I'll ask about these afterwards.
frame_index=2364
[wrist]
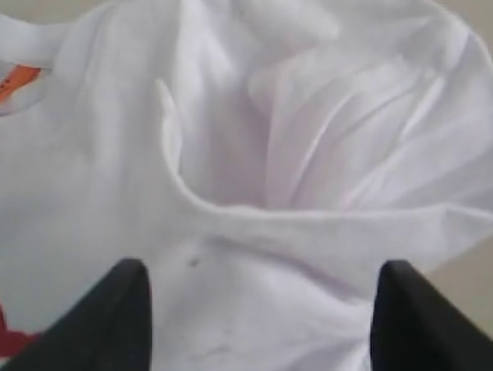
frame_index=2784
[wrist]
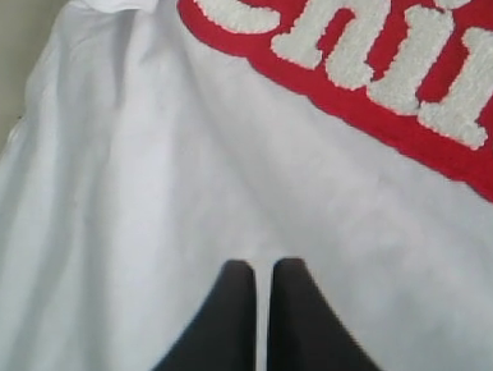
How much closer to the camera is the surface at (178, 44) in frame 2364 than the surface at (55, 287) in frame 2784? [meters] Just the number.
0.07
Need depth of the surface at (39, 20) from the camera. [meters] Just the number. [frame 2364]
0.34
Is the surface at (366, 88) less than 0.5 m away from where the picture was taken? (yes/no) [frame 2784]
Yes
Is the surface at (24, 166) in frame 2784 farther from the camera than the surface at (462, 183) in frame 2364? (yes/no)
Yes
